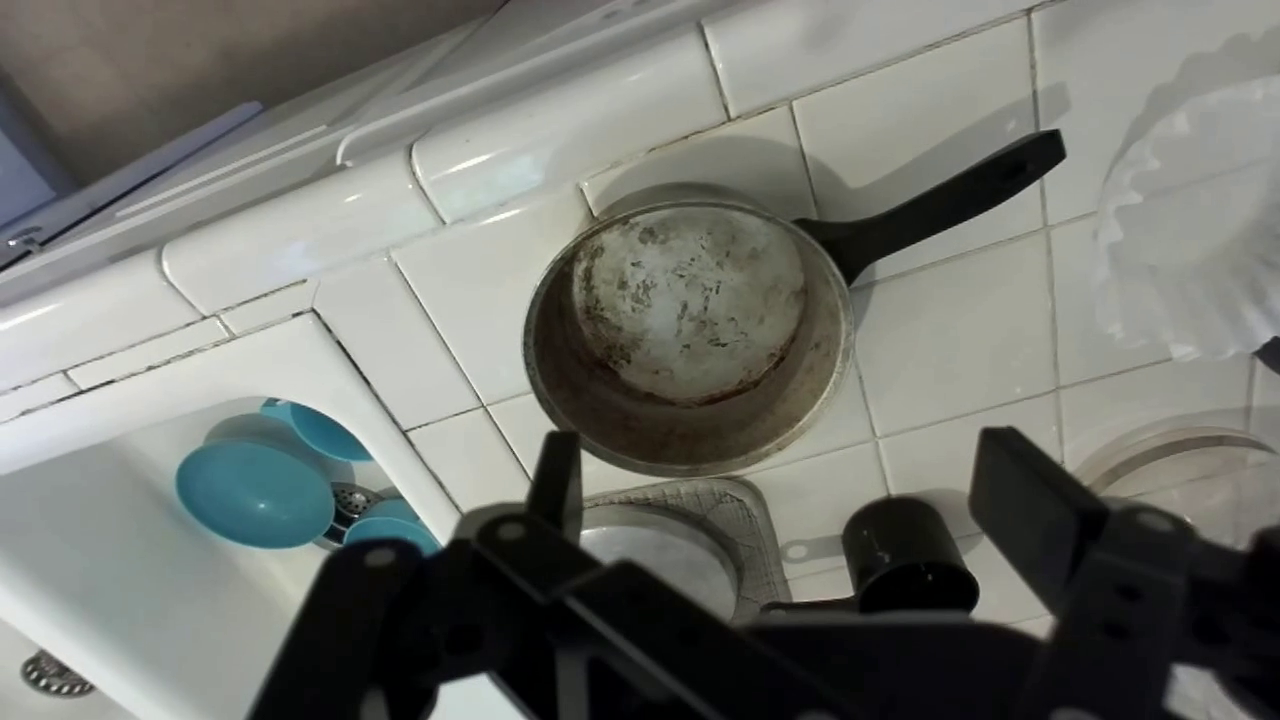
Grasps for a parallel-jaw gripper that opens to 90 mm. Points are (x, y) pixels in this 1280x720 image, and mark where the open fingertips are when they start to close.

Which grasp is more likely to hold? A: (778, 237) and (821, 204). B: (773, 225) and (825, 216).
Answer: A

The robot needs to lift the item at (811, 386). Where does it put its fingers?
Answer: [[798, 308], [860, 301]]

